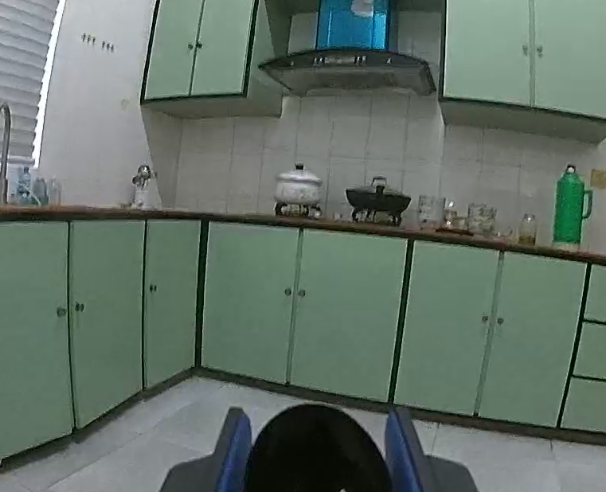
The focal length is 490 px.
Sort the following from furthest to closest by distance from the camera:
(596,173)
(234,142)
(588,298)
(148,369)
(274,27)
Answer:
(234,142)
(274,27)
(596,173)
(148,369)
(588,298)

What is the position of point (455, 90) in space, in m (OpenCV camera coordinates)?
(0.631, -0.666, 1.921)

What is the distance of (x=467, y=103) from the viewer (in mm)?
1953

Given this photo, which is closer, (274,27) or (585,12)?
(585,12)

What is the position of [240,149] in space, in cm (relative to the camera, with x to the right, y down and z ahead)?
(-35.4, -55.7, 276.1)

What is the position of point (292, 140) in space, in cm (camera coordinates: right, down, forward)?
(-5.8, -58.2, 266.0)

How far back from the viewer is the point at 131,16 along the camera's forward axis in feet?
7.50

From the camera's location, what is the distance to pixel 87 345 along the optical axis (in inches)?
59.18

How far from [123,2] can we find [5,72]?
2.773 ft

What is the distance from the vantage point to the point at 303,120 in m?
2.64

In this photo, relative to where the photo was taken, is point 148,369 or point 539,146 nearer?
point 148,369

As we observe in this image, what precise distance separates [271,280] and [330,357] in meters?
0.42

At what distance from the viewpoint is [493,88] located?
1.86 meters

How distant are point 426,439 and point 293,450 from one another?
1.83m

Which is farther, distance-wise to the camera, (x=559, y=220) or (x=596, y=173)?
(x=596, y=173)

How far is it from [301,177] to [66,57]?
1248mm

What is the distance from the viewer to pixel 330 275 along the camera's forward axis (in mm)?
2030

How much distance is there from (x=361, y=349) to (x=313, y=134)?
4.019ft

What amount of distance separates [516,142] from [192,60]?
1685mm

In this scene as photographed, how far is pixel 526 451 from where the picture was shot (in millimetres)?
1615

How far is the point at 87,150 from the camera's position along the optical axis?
215.3 cm

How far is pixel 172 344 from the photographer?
2.04 m

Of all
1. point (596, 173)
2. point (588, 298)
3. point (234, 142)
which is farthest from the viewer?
point (234, 142)
